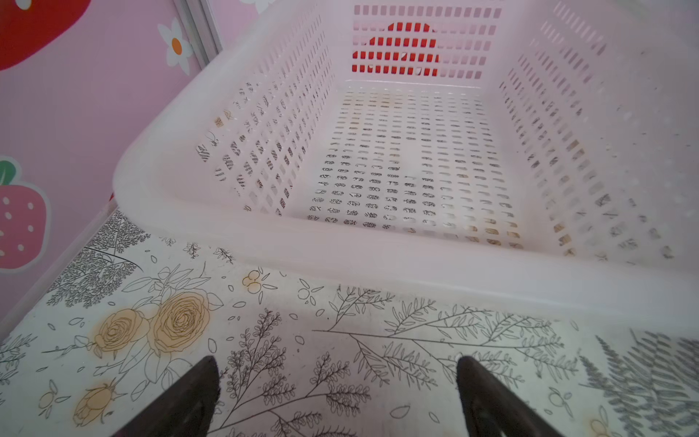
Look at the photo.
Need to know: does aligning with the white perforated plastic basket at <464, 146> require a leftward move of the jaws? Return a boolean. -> false
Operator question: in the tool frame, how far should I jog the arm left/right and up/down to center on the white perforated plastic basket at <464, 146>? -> right 13.1 cm, up 4.7 cm
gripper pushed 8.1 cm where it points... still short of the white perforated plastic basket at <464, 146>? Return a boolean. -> true
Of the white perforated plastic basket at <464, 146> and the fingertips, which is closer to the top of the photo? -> the white perforated plastic basket at <464, 146>
